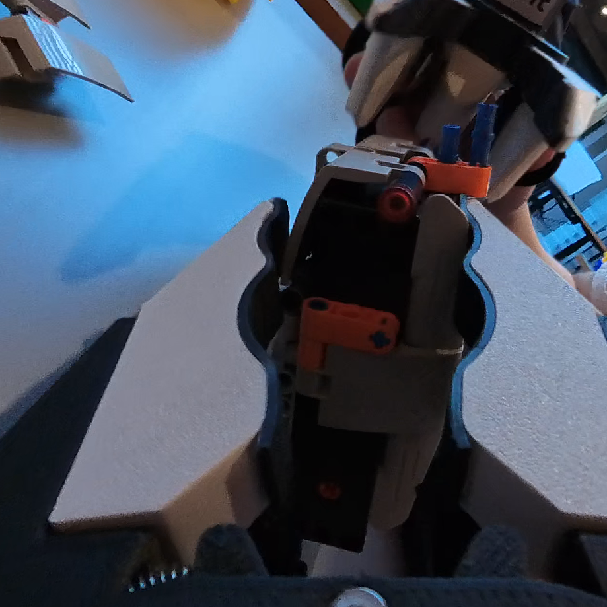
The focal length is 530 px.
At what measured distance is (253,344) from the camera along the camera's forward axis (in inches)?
3.60

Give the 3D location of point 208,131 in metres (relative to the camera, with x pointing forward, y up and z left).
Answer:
(0.284, 0.094, 0.048)

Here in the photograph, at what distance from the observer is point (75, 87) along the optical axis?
222mm

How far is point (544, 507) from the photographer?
0.063 m

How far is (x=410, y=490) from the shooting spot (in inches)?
5.45

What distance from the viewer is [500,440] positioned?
7.0 centimetres

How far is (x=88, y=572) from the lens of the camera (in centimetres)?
6.5

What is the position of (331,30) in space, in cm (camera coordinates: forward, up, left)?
(71.4, 38.8, -4.3)

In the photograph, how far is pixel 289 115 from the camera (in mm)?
389

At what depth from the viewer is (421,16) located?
158mm

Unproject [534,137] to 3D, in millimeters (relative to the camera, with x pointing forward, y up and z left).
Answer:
(182, 62, -86)

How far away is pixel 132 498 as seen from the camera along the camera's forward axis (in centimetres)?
7.1
